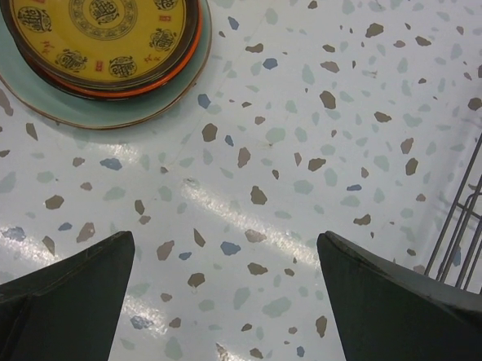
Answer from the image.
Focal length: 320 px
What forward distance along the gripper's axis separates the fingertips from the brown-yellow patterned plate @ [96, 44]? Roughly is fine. 187mm.
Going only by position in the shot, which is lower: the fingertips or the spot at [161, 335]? The spot at [161, 335].
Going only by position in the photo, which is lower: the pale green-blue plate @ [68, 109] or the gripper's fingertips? The gripper's fingertips.
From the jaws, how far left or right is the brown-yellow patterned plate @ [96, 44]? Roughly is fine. Left: 108mm.
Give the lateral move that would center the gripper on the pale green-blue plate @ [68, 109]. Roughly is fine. Left: 137mm.
